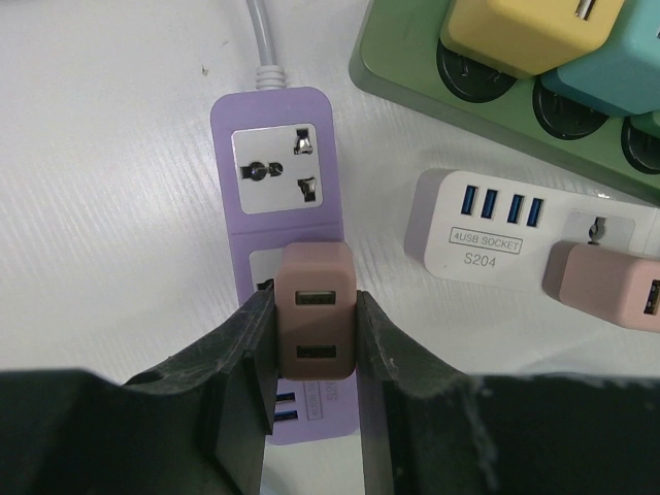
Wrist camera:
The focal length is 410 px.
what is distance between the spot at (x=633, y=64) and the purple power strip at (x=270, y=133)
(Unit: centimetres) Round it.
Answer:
12 centimetres
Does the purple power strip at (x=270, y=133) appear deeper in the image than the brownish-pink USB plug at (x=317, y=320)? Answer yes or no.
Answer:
yes
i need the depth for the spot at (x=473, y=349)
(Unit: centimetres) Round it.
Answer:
22 centimetres
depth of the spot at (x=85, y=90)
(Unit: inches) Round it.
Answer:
7 inches
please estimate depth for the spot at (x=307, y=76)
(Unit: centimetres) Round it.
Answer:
19 centimetres
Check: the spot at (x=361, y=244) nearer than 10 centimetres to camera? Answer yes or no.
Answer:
no
